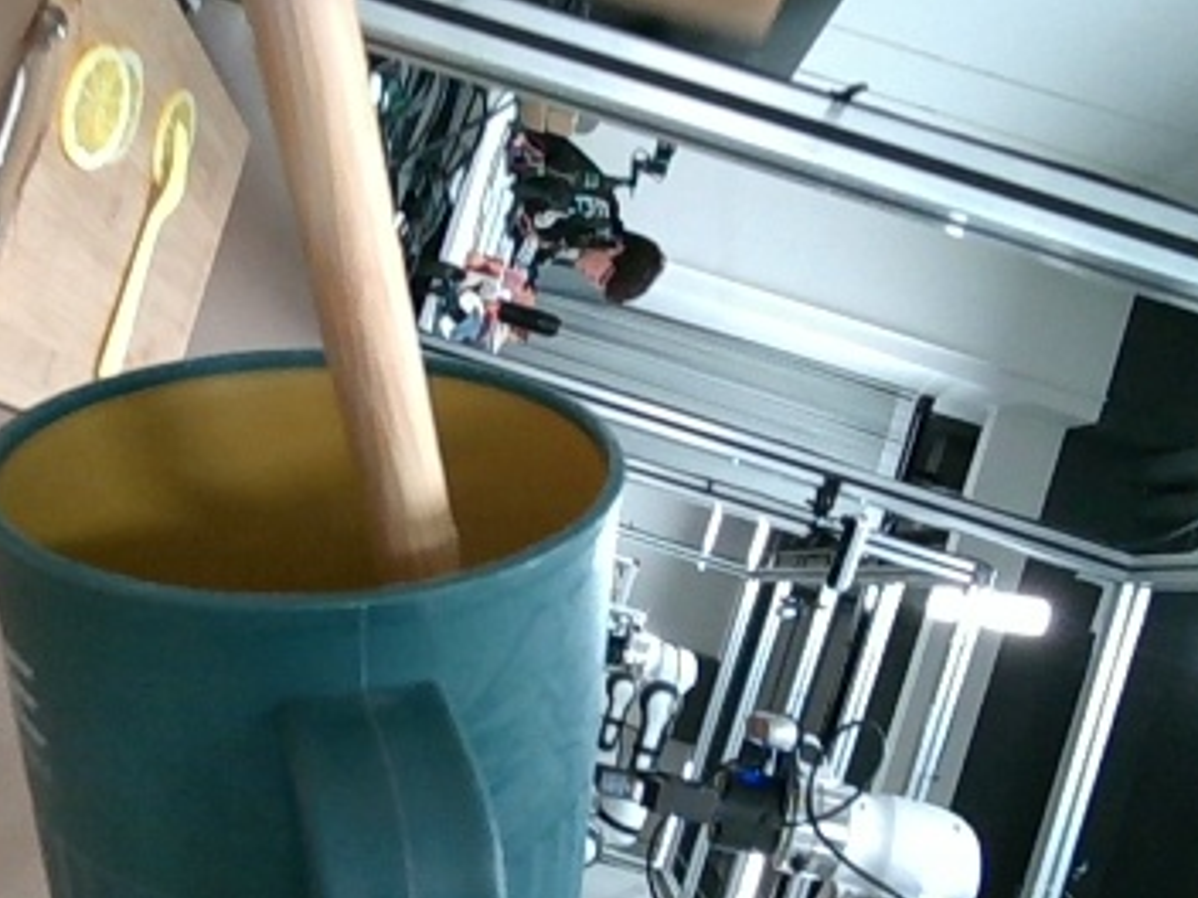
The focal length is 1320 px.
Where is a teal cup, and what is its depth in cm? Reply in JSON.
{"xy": [308, 770], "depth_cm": 13.0}
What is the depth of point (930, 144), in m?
0.721
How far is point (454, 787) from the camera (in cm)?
12.9
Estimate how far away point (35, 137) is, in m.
0.607
